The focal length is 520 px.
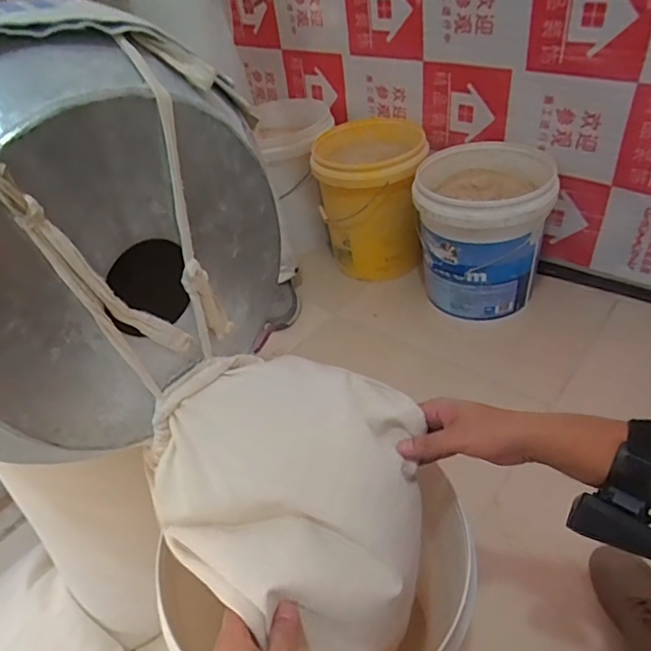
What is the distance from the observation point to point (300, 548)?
1.367 ft

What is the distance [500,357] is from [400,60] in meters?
0.834

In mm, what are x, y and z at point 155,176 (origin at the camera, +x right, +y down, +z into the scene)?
(-128, -112, 389)

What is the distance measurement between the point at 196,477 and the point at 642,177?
1196 millimetres

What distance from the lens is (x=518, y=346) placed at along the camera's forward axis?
1232mm

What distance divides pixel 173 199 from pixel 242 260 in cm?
9.9

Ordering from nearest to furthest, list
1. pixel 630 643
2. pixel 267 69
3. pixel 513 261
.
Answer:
pixel 630 643
pixel 513 261
pixel 267 69

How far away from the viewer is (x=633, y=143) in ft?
3.732

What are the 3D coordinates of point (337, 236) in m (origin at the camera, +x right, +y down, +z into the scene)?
(0.034, -0.255, 1.475)

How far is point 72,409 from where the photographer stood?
0.401 m

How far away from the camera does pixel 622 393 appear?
1.132m

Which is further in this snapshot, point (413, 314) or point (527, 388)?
point (413, 314)

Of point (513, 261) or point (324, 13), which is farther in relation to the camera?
point (324, 13)

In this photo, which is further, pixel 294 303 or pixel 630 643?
pixel 294 303

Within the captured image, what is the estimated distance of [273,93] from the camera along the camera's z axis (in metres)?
1.762

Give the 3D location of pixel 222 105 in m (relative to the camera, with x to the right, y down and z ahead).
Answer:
(-0.087, -0.185, 0.434)

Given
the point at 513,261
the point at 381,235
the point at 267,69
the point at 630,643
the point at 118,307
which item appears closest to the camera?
the point at 118,307

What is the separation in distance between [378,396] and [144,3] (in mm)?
895

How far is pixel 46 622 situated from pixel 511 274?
1.111 metres

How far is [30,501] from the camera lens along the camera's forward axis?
0.639m

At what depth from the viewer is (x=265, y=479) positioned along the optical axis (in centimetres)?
43.5

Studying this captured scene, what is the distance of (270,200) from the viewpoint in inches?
18.98

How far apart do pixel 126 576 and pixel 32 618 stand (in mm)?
214
